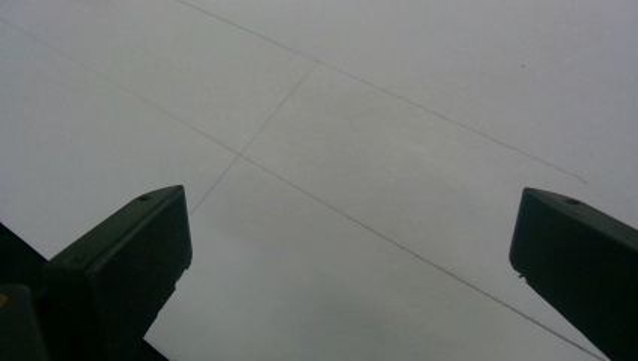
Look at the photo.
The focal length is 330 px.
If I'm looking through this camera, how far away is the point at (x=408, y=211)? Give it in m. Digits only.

0.189

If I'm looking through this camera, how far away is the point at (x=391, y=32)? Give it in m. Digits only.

0.251

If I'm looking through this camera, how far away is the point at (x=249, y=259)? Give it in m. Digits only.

0.179

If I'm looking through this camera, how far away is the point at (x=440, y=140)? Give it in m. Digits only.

0.209

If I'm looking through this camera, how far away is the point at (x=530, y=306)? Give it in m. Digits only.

0.166

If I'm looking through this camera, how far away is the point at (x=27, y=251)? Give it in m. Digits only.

0.184

